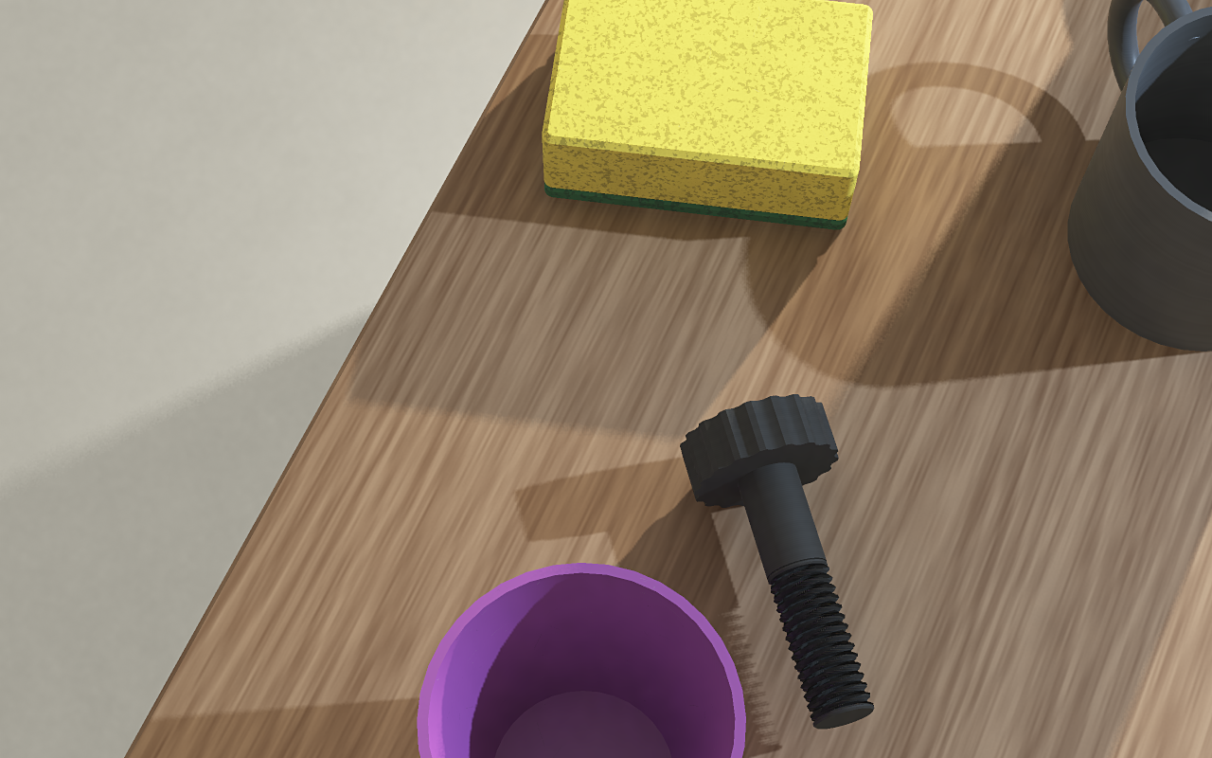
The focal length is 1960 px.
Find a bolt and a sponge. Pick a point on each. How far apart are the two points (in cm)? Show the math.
Bolt: at (768, 484), depth ≈ 61.4 cm
Sponge: at (710, 107), depth ≈ 66.2 cm
Gap across the image ≈ 12.5 cm
Depth gap = 66.2 − 61.4 = 4.8 cm
Distance = √(gap across the image² + depth gap²) = √(12.5² + 4.8²) = 13.4 cm
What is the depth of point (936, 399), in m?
0.662
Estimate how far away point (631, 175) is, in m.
0.671
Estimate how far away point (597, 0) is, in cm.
68.0
